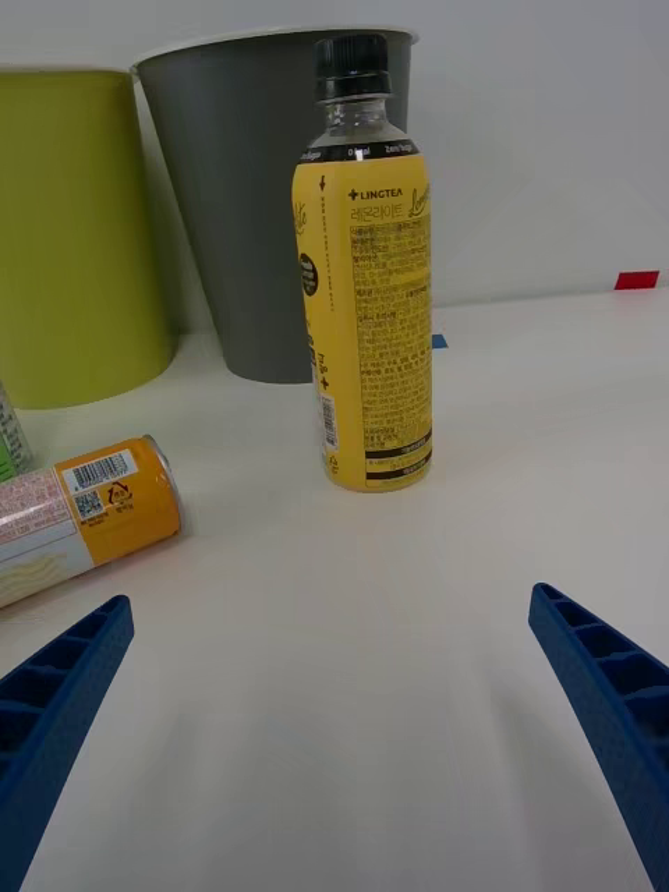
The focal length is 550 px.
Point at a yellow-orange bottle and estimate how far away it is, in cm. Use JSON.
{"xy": [364, 280], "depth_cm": 23.7}
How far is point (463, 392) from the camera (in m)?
0.401
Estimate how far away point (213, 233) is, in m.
0.388
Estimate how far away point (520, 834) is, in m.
0.150
